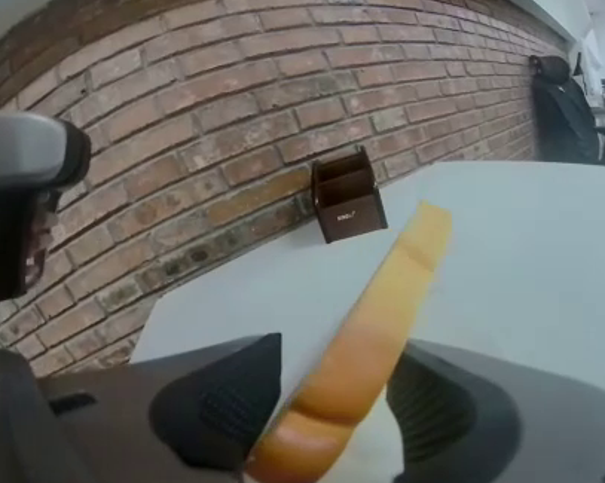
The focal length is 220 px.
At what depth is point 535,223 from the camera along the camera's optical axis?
0.577 feet

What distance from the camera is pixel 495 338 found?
11.6cm

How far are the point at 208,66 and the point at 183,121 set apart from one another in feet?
0.39

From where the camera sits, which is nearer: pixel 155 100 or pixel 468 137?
pixel 155 100

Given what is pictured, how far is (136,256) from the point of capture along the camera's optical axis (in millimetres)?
402

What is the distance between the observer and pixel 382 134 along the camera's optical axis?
0.49 meters

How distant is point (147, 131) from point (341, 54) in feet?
1.42

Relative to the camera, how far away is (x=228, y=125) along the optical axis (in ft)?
1.30

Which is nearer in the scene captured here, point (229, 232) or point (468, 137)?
point (229, 232)

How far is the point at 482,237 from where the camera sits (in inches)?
8.19

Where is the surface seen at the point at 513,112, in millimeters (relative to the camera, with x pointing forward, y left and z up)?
(634, -910, 573)

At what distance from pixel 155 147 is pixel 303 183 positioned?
0.30 metres

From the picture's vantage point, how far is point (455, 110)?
53.7 cm

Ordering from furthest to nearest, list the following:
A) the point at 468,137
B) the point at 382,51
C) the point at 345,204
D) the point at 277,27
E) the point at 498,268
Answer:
the point at 468,137 > the point at 382,51 > the point at 277,27 > the point at 345,204 > the point at 498,268

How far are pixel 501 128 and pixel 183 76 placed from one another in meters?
1.07

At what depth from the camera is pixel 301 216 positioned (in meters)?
0.48

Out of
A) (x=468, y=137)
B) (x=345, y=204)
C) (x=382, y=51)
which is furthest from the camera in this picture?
(x=468, y=137)

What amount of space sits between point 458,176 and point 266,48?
486 millimetres

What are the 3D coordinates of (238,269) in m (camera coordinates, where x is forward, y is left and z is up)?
(0.405, 0.116, -0.051)

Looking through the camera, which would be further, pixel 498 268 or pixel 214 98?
pixel 214 98

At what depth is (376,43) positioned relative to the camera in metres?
0.42

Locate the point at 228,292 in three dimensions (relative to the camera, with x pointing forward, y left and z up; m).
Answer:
(0.346, 0.116, -0.078)

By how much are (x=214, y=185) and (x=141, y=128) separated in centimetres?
17.6
